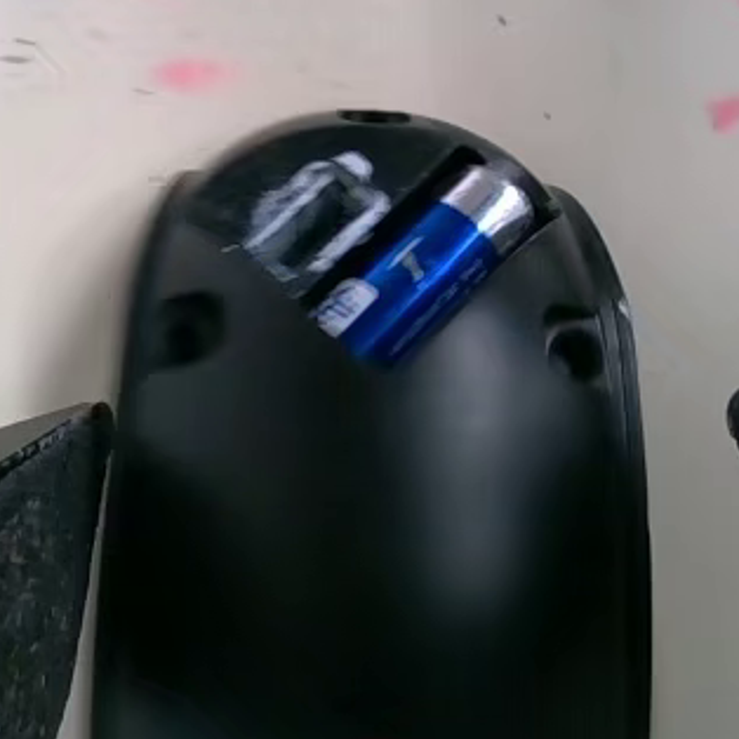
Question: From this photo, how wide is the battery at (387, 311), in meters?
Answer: 0.01 meters

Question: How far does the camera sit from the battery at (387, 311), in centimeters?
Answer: 11 centimeters

